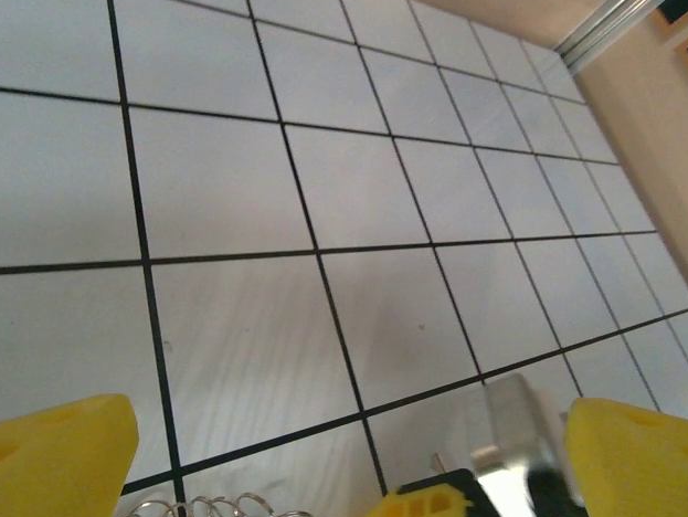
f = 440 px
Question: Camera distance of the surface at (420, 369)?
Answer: It's 28 centimeters away.

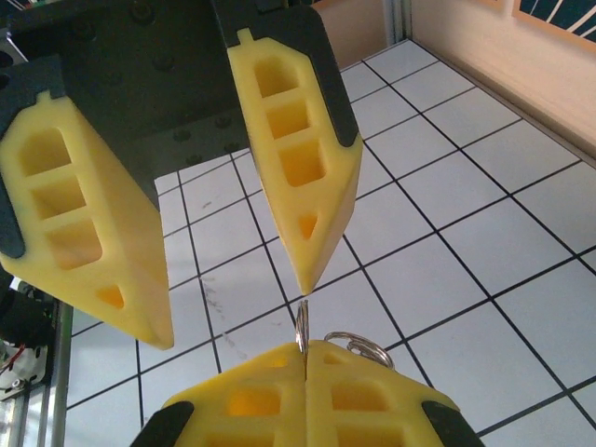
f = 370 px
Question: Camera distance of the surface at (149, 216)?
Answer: It's 12 centimeters away.

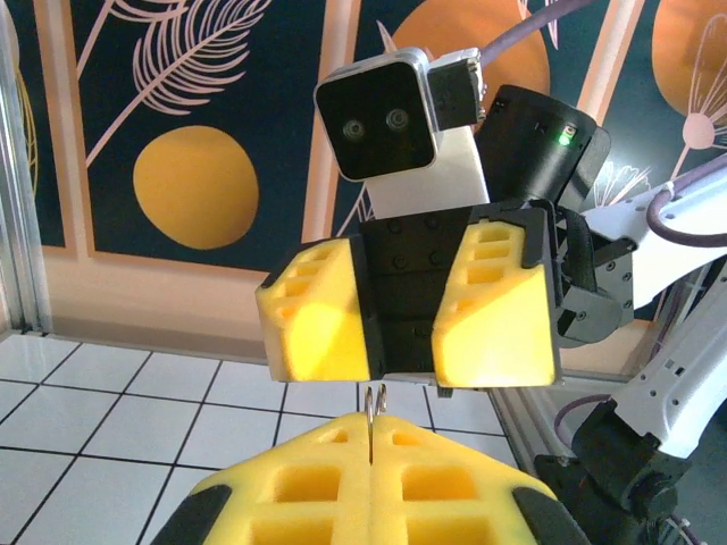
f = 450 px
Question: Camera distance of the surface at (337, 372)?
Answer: It's 15 centimeters away.

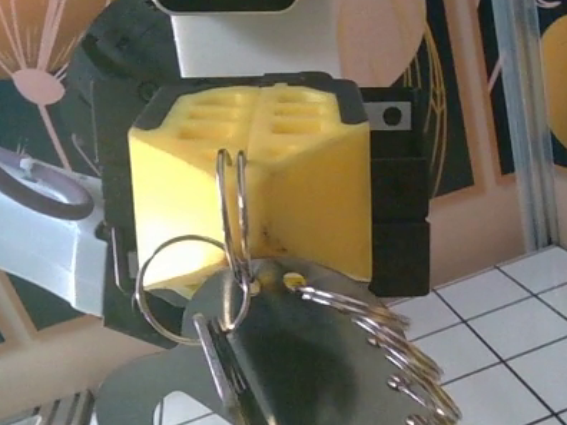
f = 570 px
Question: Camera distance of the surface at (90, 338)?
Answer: It's 80 centimeters away.

